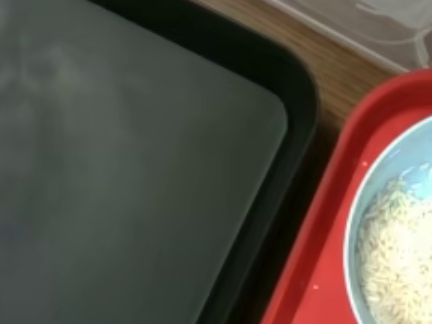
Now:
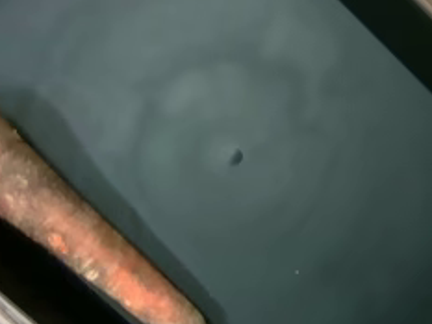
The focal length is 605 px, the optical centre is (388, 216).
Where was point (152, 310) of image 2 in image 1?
out of view
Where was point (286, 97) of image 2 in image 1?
out of view
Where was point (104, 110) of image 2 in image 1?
out of view
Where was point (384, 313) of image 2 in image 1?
[157, 260]
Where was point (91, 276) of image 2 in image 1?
out of view
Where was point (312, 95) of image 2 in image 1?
out of view
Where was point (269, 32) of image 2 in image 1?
out of view
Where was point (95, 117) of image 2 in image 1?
out of view
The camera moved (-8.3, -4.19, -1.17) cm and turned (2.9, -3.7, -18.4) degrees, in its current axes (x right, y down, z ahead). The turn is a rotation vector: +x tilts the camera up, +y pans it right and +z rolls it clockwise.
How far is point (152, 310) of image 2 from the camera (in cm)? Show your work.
In image 1: out of view, so can't triangulate
Depth by eye ≈ 24.1 cm
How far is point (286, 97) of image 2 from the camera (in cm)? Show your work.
In image 1: out of view, so can't triangulate
Depth by eye ≈ 26.5 cm
